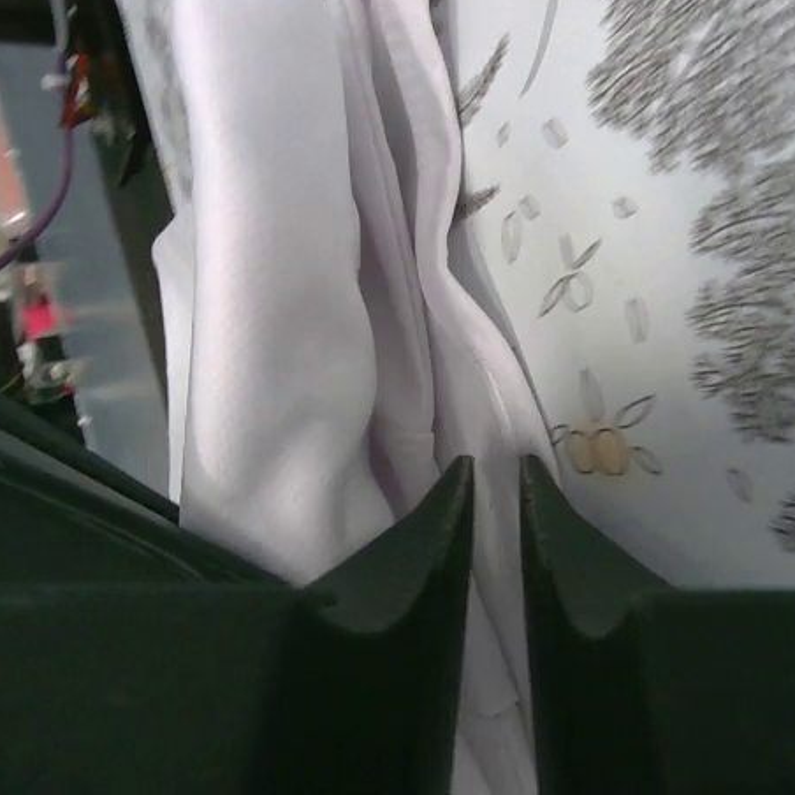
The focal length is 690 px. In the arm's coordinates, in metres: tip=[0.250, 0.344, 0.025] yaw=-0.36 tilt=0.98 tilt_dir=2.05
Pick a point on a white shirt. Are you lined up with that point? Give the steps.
White shirt: at (273, 303)
Going straight down, the gripper lands at: (495, 469)
Gap right in the picture ≈ -0.023 m
Gap up in the picture ≈ 0.037 m
Picture right, in the arm's axes = (cos(yaw), sin(yaw)) = (cos(-0.36), sin(-0.36)) = (0.936, -0.352)
Picture up, in the arm's axes = (-sin(yaw), cos(yaw)) = (0.352, 0.936)
Move = gap right × picture right + gap up × picture up = -0.023 × (0.936, -0.352) + 0.037 × (0.352, 0.936) = (-0.009, 0.043) m
Target = tip + move = (0.250, 0.344) + (-0.009, 0.043) = (0.241, 0.387) m
Distance to move = √((-0.009)² + 0.043²) = 0.044 m
Lined up (within 0.02 m)? 0.044 ≥ 0.02, so no
